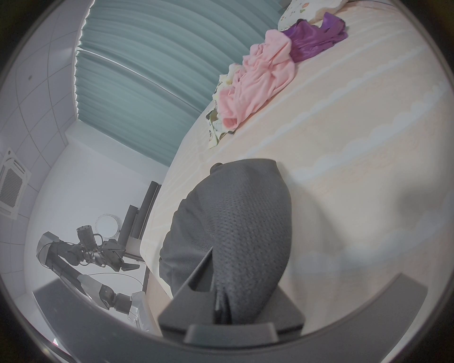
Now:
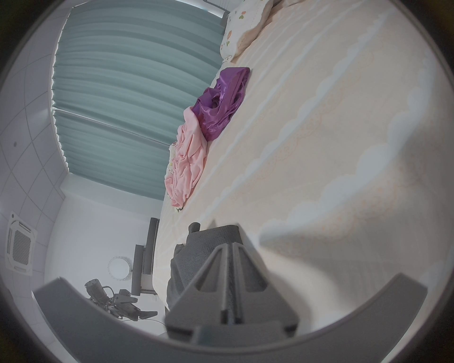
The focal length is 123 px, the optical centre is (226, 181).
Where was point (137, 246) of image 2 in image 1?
[131, 206]
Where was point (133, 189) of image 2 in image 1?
[140, 148]
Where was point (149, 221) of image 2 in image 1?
[149, 184]
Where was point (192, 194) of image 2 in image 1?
[263, 108]
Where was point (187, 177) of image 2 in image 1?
[267, 81]
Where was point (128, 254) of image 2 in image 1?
[119, 214]
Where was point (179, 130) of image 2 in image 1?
[254, 47]
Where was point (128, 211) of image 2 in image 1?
[130, 170]
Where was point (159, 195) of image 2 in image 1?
[166, 160]
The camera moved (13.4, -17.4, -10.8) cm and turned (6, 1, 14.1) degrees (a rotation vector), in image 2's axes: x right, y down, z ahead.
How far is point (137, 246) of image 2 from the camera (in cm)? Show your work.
Same point in image 1: (131, 206)
Lens distortion: too large to triangulate
Depth ≈ 191.5 cm
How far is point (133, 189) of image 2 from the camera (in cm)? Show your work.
Same point in image 1: (140, 148)
Lens distortion: too large to triangulate
Depth ≈ 230.5 cm
